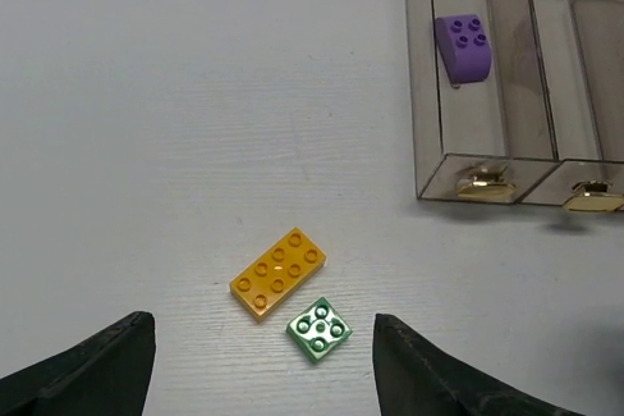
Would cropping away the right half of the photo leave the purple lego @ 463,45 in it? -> No.
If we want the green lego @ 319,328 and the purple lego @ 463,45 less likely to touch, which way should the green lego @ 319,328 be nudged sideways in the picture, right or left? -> Left.
